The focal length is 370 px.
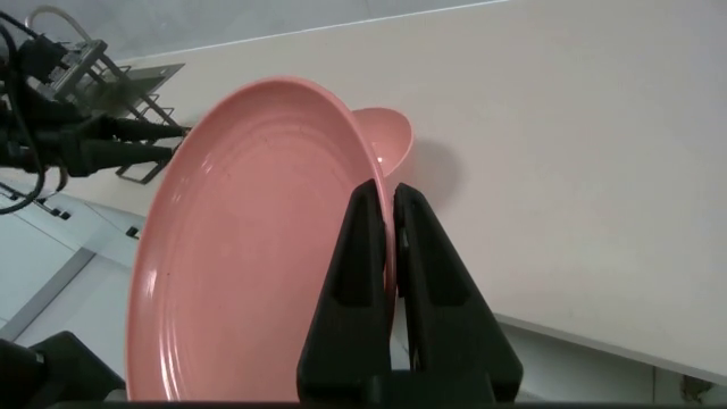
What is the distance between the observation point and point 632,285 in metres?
0.29

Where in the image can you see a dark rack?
(111, 66)

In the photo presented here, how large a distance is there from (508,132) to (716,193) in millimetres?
196

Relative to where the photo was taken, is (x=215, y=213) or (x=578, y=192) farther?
(x=578, y=192)

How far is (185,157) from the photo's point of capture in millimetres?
196

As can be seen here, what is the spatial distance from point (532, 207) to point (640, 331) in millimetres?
137

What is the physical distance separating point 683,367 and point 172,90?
112.3 centimetres

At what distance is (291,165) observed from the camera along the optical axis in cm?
16.9

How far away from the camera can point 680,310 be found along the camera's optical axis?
10.50 inches

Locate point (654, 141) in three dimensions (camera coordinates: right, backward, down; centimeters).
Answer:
(29.2, -36.2, -6.4)

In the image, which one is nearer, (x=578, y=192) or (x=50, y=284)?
(x=578, y=192)

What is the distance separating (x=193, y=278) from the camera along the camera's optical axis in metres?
0.19

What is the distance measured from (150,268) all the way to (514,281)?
0.28 metres

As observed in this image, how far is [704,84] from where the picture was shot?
0.38m

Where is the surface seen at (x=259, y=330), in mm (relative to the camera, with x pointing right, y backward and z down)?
(-44, -160, 54)

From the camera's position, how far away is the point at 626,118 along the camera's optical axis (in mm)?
391

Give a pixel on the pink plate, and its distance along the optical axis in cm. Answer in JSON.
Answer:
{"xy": [250, 239], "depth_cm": 17.7}

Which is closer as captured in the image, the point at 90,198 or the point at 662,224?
the point at 662,224

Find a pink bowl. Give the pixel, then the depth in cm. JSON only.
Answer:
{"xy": [390, 131], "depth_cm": 44.1}

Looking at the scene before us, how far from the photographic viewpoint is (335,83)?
26.51 inches
